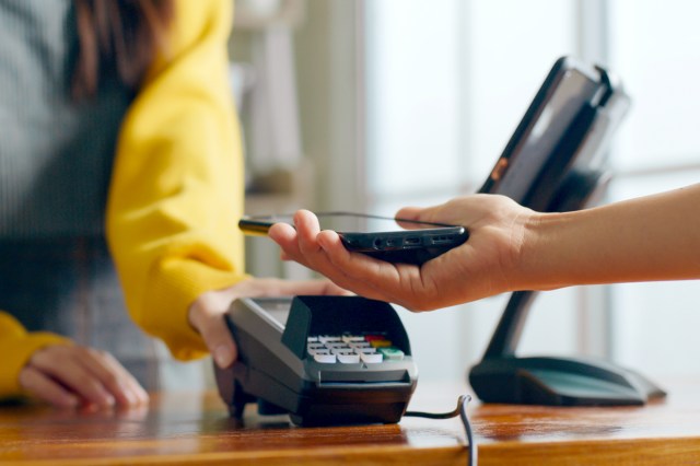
Of the black screen stand @ 548,369 and the smartphone @ 376,234, which lies nearer to the camera?
[A] the smartphone [B] the black screen stand
Answer: A
Find the real distance, not the image one, between the tablet screen @ 551,135 and the smartphone @ 376,234.
[A] 9.8 inches [B] 2.4 inches [C] 4.9 inches [D] 19.9 inches
Answer: A
Checking: how far is the tablet screen @ 551,135 from my camera right now?
[A] 168.3 inches [B] 341.5 inches [C] 40.9 inches [D] 83.0 inches
Answer: C
am i right that the credit card machine @ 319,360 is further from camera than the spot at 4,248
[A] No [B] Yes
Answer: A
How far off is the spot at 33,309 from whoever took this picture?
[A] 98.6 inches [B] 33.2 inches [C] 57.2 inches [D] 19.2 inches
Answer: C
Would you say the spot at 523,153 is behind the spot at 33,367, depth-wise, from the camera's view?
[A] Yes [B] No
Answer: B
